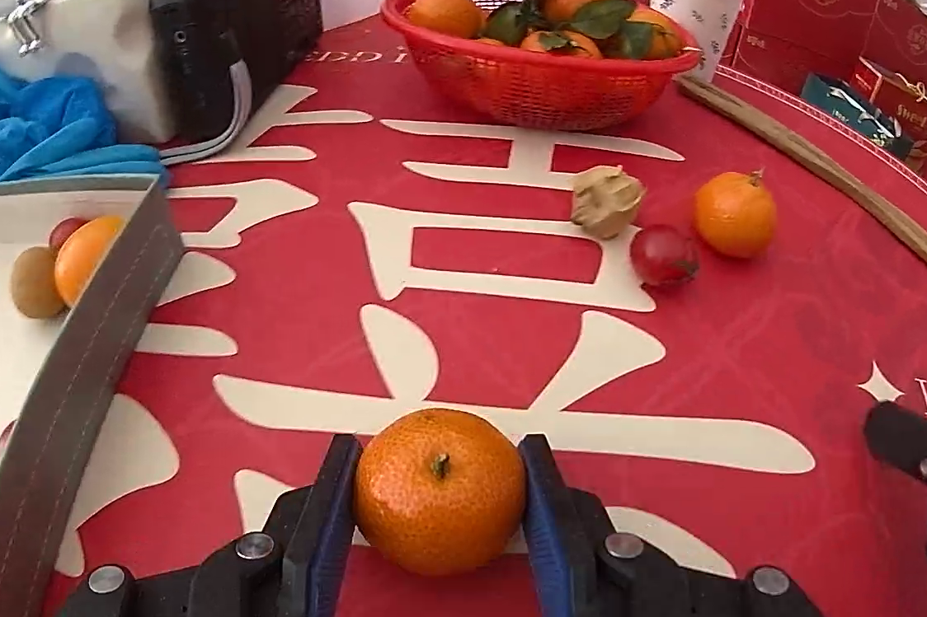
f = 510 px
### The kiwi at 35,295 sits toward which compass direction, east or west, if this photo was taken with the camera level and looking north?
west

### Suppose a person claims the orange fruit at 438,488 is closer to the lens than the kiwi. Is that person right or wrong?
right

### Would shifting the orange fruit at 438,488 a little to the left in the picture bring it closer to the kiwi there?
yes

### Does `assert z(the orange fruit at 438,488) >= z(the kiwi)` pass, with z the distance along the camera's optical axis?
no

